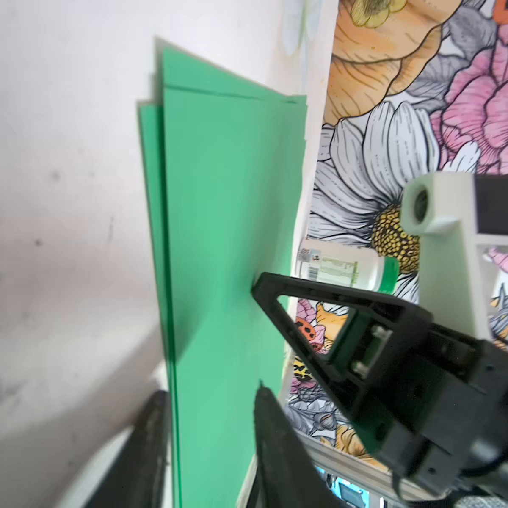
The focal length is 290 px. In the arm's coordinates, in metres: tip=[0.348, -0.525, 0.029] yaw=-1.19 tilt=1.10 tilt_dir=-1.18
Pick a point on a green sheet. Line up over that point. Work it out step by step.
Green sheet: at (222, 142)
Where the gripper would land: (170, 384)
Error right in the image ≈ 0.043 m
Error up in the image ≈ 0.073 m
Image right, in the arm's axes = (cos(yaw), sin(yaw)) = (cos(-1.19), sin(-1.19)) = (0.372, -0.928)
Image up, in the arm's axes = (-sin(yaw), cos(yaw)) = (0.928, 0.372)
Move = error right × image right + error up × image up = 0.043 × (0.372, -0.928) + 0.073 × (0.928, 0.372) = (0.084, -0.013) m
Goal = tip + move = (0.348, -0.525) + (0.084, -0.013) = (0.432, -0.538) m
Distance to move = √(0.084² + (-0.013)²) = 0.085 m
Already lined up (within 0.02 m)? 0.085 ≥ 0.02, so no
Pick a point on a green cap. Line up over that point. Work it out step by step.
Green cap: at (391, 263)
Where the gripper would land: (170, 384)
Error right in the image ≈ 0.278 m
Error up in the image ≈ -0.070 m, after correcting for the viewing angle (in raw pixels, the point is above the landing spot)
Image right, in the arm's axes = (cos(yaw), sin(yaw)) = (cos(-1.19), sin(-1.19)) = (0.372, -0.928)
Image up, in the arm's axes = (-sin(yaw), cos(yaw)) = (0.928, 0.372)
Move = error right × image right + error up × image up = 0.278 × (0.372, -0.928) + (-0.070) × (0.928, 0.372) = (0.038, -0.284) m
Goal = tip + move = (0.348, -0.525) + (0.038, -0.284) = (0.386, -0.809) m
Distance to move = √(0.038² + (-0.284)²) = 0.287 m
Already lined up (within 0.02 m)? 0.287 ≥ 0.02, so no
